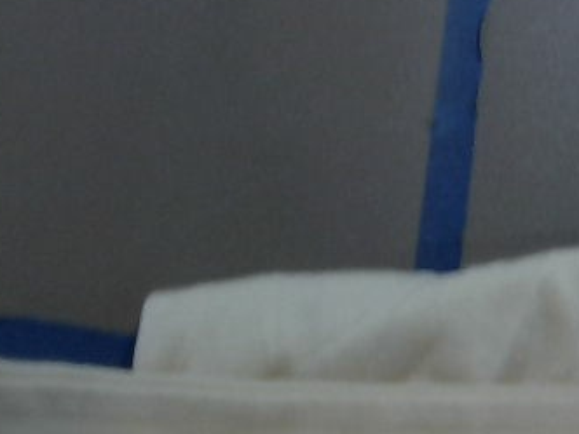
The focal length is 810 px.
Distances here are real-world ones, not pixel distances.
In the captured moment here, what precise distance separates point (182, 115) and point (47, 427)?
0.234 ft

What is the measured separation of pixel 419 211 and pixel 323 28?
0.047m

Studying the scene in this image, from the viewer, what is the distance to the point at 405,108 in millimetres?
178

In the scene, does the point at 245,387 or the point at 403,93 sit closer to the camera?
the point at 245,387

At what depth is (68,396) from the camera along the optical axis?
17.4 cm

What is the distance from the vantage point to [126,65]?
183 millimetres

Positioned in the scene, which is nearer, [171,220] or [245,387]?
[245,387]

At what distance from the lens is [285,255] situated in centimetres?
17.5

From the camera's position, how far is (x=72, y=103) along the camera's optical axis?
0.183 meters

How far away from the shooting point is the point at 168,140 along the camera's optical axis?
0.590 feet

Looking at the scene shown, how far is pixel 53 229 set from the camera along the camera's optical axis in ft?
0.584

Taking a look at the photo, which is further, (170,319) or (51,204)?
(51,204)

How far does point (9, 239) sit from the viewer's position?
0.178 metres

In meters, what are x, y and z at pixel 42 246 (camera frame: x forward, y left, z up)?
(0.178, 0.052, -0.006)

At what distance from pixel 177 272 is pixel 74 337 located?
2.5 cm

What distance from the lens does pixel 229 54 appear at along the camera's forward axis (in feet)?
0.598

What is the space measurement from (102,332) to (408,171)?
0.073 metres

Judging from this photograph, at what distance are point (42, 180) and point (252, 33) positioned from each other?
2.20 inches

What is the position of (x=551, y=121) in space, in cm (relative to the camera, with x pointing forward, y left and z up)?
(17.6, -5.9, 2.2)

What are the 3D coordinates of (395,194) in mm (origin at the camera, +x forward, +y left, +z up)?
(175, -23, 5)
